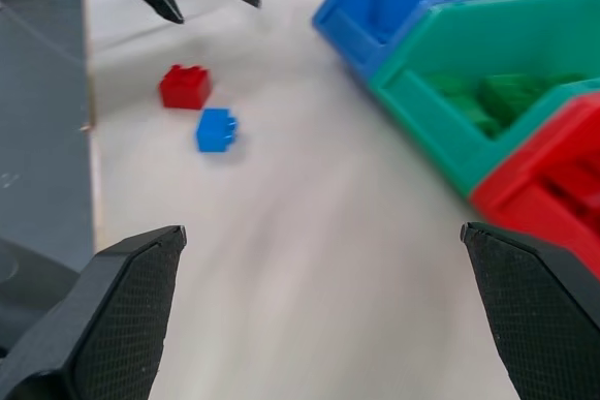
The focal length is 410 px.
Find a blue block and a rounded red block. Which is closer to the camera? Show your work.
Blue block: pixel (216, 129), depth ≈ 26.5 cm
Rounded red block: pixel (184, 88), depth ≈ 29.4 cm
Depths: 26.5 < 29.4
Closer: blue block
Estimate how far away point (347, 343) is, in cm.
18.3
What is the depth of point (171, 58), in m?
0.358
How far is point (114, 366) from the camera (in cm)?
6.3
